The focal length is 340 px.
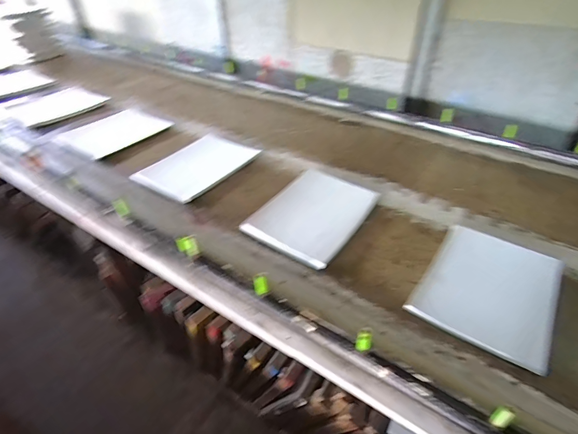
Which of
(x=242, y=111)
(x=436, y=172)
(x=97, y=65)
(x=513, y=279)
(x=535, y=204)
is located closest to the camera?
(x=513, y=279)

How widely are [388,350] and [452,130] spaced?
81.2cm

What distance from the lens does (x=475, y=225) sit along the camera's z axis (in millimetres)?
753

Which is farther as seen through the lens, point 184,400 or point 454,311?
point 184,400

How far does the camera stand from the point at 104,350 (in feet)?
5.226

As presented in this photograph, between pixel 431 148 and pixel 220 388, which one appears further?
pixel 220 388

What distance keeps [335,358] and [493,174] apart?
703mm

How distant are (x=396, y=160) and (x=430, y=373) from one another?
63.7cm

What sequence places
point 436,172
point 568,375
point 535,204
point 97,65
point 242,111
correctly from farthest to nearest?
1. point 97,65
2. point 242,111
3. point 436,172
4. point 535,204
5. point 568,375

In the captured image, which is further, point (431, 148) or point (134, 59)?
point (134, 59)

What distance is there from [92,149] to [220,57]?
108.9 centimetres

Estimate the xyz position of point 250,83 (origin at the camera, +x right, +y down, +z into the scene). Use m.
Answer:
(-0.155, -0.540, 1.391)

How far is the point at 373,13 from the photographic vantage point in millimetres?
1411

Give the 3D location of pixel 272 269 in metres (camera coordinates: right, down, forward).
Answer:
(-0.031, 0.102, 0.661)

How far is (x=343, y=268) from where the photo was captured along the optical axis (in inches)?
26.05

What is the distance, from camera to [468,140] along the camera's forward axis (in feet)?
3.452

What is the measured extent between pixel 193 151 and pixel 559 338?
2.917 feet

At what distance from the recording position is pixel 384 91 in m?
1.483

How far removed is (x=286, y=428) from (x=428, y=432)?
0.925 meters

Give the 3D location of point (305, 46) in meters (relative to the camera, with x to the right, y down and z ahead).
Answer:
(0.084, -0.850, 1.698)

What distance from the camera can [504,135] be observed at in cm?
98.8

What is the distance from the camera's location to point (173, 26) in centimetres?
207.9

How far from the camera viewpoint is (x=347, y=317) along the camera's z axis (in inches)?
22.92
